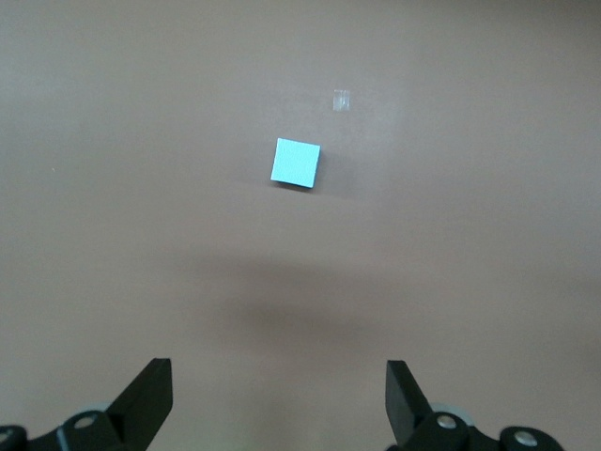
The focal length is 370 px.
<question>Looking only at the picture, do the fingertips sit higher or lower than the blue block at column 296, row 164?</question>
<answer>Lower.</answer>
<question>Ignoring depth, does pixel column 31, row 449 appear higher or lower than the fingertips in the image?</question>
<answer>Lower.</answer>
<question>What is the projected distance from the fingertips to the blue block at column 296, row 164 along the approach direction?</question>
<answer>0.382 meters.</answer>
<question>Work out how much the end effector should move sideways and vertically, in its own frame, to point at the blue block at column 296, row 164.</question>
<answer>0.001 meters to the left and 0.124 meters up.</answer>
